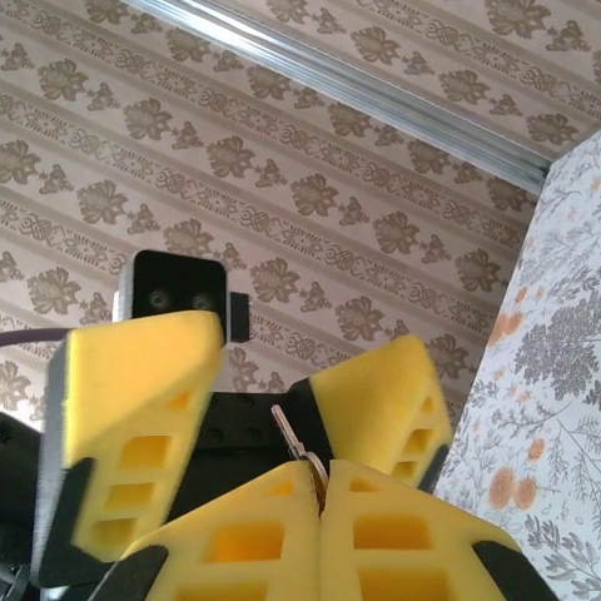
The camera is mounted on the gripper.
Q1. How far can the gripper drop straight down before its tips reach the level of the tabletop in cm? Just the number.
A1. 23.3

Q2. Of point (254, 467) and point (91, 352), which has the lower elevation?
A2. point (254, 467)

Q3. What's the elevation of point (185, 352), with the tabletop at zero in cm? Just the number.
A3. 26.8

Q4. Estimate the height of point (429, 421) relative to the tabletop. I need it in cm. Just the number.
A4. 20.1

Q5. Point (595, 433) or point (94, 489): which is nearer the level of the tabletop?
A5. point (595, 433)

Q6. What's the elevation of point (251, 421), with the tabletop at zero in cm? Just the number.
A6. 24.8

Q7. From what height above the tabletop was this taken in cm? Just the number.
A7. 25.2

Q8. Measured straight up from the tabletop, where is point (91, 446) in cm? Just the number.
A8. 27.7

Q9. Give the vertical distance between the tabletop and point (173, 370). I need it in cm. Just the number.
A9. 26.9

